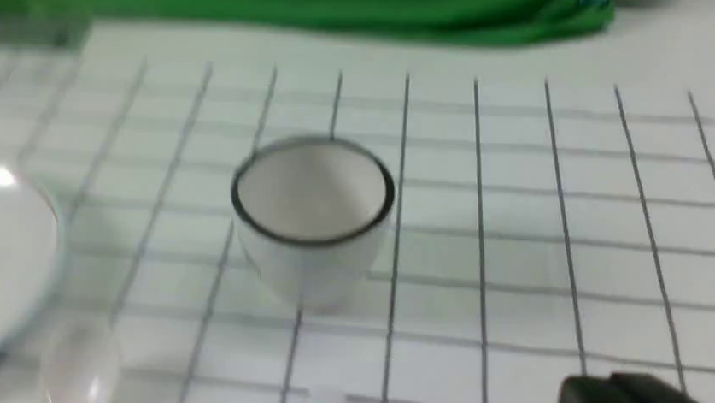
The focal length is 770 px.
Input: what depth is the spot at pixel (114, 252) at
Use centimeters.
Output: ~42.8 cm
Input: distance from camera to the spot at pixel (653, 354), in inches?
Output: ~15.7 in
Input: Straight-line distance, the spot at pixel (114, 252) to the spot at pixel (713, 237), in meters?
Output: ~0.343 m
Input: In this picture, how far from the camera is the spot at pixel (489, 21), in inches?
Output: ~24.1 in
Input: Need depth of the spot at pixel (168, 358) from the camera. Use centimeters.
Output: ~38.0 cm
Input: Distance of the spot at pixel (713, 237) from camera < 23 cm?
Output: Nope
